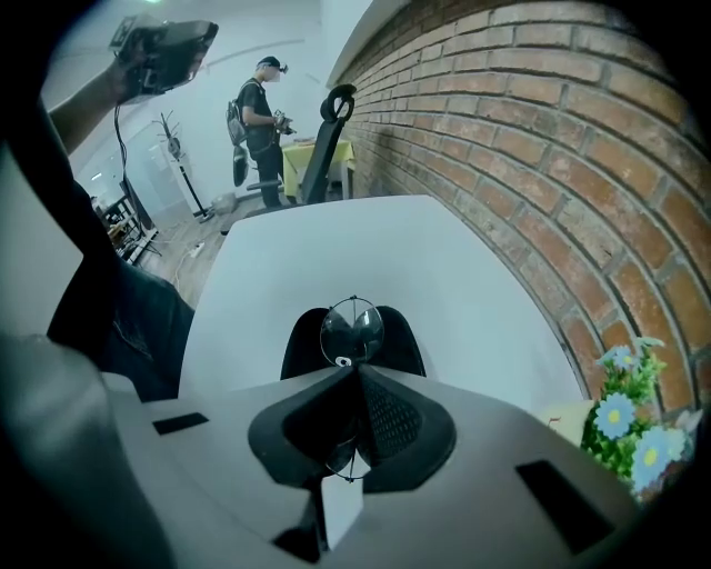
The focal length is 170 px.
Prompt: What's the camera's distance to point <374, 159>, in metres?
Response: The camera is 0.885 metres from point <374, 159>.

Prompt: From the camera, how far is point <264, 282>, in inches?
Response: Around 10.3 inches.

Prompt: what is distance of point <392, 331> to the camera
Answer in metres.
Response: Depth: 0.180 metres.

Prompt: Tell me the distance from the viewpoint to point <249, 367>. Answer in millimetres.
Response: Roughly 177 millimetres.

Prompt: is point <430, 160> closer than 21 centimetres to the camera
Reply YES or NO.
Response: NO

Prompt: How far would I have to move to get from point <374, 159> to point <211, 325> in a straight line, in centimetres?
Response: approx 111.7 centimetres

